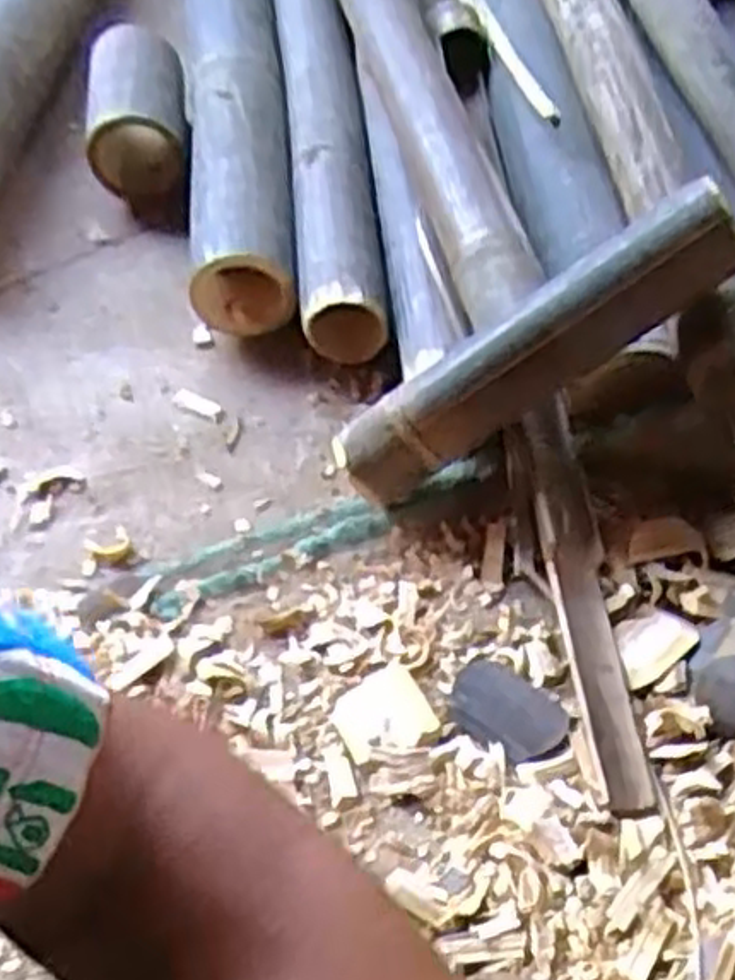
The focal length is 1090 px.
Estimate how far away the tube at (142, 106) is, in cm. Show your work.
Edges: (135, 23), (135, 210)
Real size ≈ 15.2 cm
Apparent size = 210 - 23 = 187 px
Depth = focal length × real size / apparent size = 1090 × 15.2 / 187 = 88.6 cm
